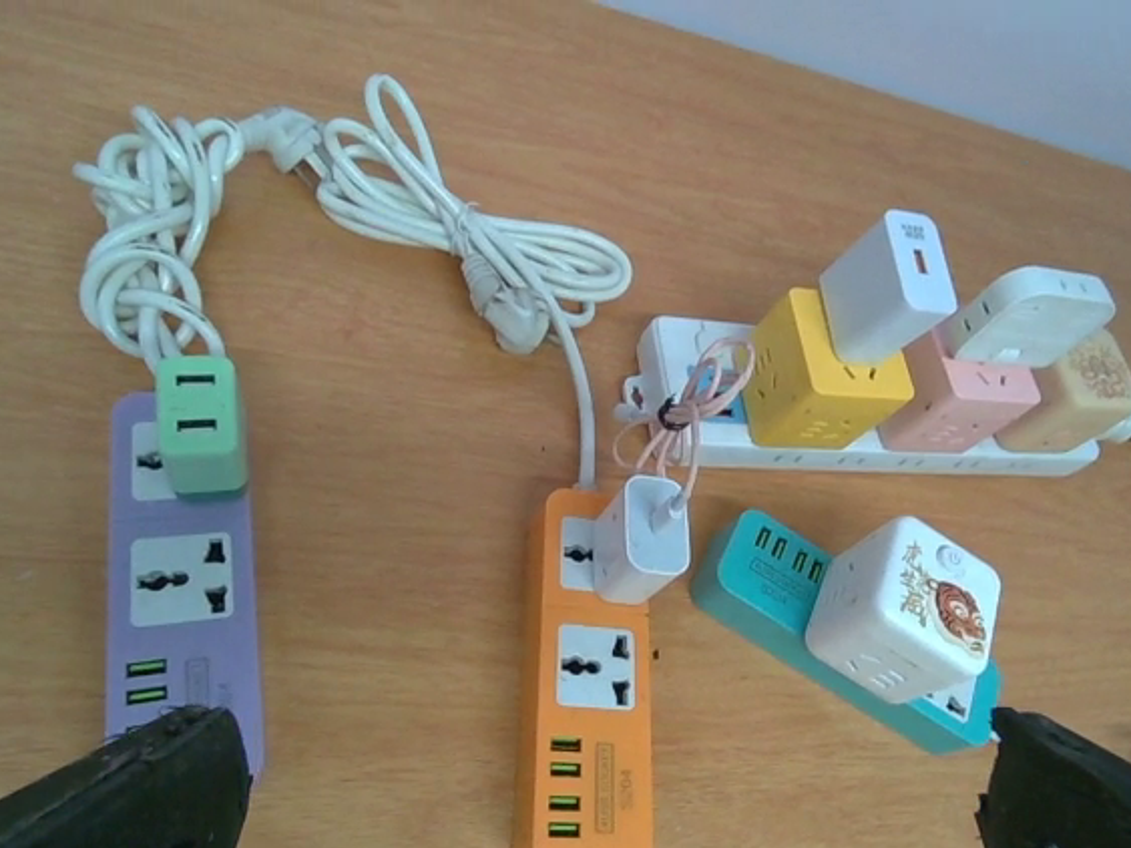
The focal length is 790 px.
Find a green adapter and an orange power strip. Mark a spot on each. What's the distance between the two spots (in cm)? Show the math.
Green adapter: at (197, 390), depth ≈ 27.8 cm
Orange power strip: at (581, 822), depth ≈ 30.1 cm
Gap across the image ≈ 21.2 cm
Depth gap = 30.1 - 27.8 = 2.3 cm
Straight-line distance = sqrt(gap across the image^2 + depth gap^2) = sqrt(21.2^2 + 2.3^2) = 21.3 cm
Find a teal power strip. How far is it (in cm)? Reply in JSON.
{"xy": [760, 573], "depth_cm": 37.5}
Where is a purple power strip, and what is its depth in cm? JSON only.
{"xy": [179, 658], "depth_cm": 28.1}
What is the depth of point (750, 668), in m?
0.386
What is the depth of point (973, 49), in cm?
62.3
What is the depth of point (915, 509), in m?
0.466
